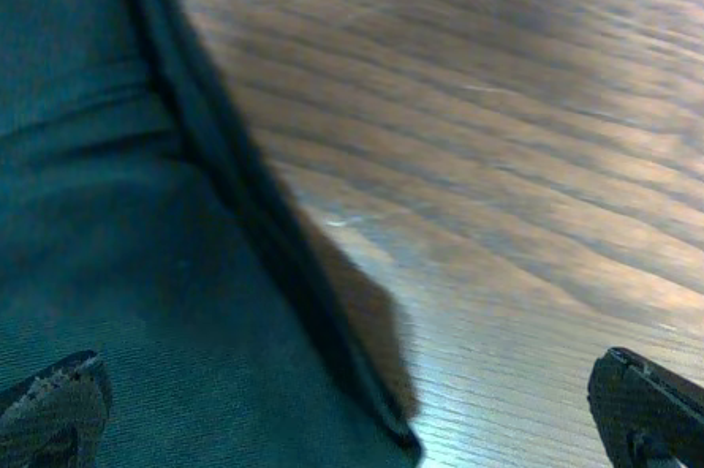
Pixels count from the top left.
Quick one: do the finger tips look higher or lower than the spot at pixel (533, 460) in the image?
higher
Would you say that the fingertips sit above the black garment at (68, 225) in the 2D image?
no
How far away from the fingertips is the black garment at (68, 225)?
13.1cm
